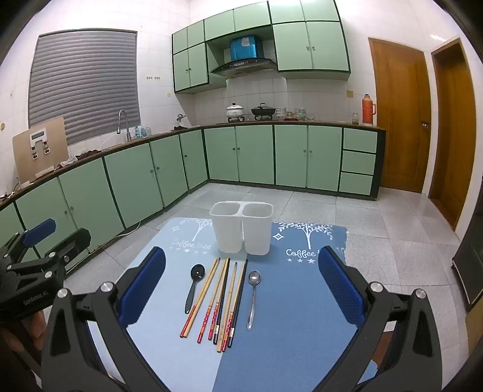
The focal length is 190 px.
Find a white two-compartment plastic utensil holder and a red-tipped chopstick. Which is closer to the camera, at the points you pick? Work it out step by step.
White two-compartment plastic utensil holder: pixel (230, 216), depth ≈ 42.8 cm
Red-tipped chopstick: pixel (207, 316), depth ≈ 30.3 cm
Comparison: 30.3 < 42.8
Answer: red-tipped chopstick
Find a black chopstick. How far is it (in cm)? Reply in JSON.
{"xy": [238, 298], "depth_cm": 34.5}
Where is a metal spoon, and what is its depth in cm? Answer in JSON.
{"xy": [254, 276], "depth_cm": 39.2}
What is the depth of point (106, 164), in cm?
119.3
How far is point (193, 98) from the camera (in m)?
2.662
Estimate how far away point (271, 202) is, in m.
1.848
